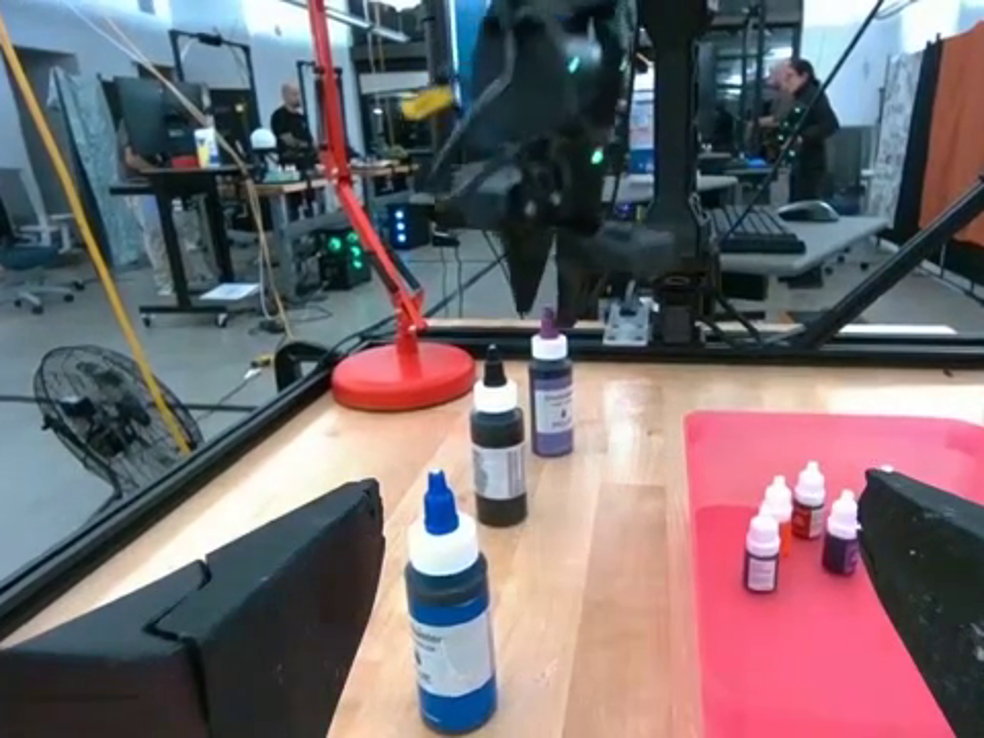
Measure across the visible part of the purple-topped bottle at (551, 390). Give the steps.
True size ≈ 12.0 cm
Edges: (551, 308), (551, 456)
Apparent size = 456 - 308 = 148 px
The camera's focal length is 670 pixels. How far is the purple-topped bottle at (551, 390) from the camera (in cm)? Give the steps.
Depth = focal length · true size / apparent size = 670 · 12.0 / 148 = 54.3 cm
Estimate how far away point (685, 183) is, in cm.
66.9
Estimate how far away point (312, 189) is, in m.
3.816
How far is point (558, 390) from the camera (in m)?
0.525
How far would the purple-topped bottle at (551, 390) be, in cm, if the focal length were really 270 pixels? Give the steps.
Depth = focal length · true size / apparent size = 270 · 12.0 / 148 = 21.9 cm
